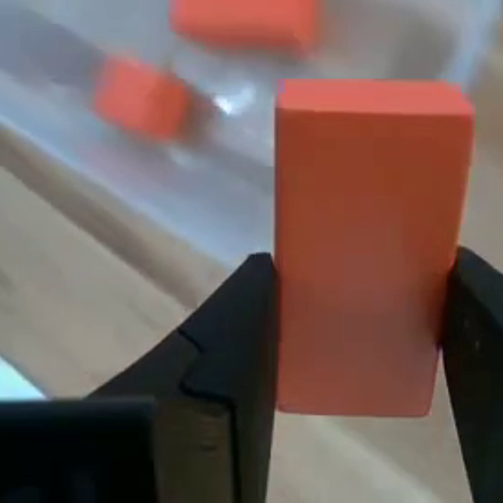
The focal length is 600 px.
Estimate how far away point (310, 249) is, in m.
0.096
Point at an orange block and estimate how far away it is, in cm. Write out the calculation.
Location: (246, 2)
Edges: (170, 4), (319, 8)
Size in pixels = √((319 − 170)² + (8 − 4)²) = 149 px
Physical size ≈ 7.0 cm
Distance from the camera = focal length × physical size ÷ size in pixels = 600 × 7.0 ÷ 149 = 28.2 cm
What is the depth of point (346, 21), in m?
0.280
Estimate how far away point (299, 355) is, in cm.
10.4
